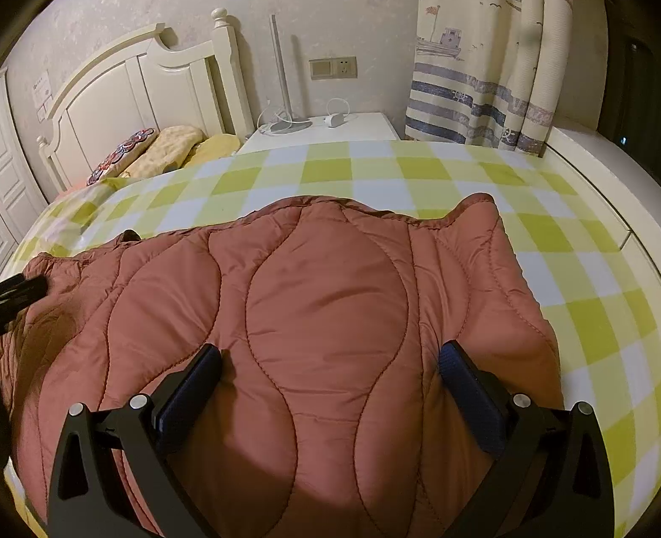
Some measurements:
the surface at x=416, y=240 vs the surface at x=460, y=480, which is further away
surface at x=416, y=240
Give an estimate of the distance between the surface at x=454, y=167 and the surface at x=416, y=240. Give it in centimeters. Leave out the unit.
20.0
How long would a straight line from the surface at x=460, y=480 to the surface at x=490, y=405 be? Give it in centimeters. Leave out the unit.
3.6
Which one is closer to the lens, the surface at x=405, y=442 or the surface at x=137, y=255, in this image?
surface at x=405, y=442
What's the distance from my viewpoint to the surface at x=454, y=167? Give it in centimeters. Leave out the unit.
28.1
